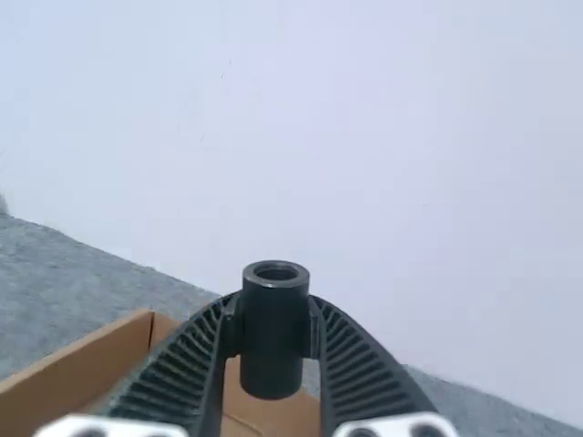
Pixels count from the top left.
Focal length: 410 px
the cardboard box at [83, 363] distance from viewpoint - 21.5 cm
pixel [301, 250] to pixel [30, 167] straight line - 26.6 cm
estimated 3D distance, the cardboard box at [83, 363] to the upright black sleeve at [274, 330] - 15.6 cm
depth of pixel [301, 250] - 36.7 cm
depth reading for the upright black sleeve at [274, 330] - 11.0 cm
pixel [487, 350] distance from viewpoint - 36.0 cm
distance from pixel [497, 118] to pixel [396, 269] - 14.3 cm
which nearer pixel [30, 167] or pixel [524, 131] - pixel [524, 131]
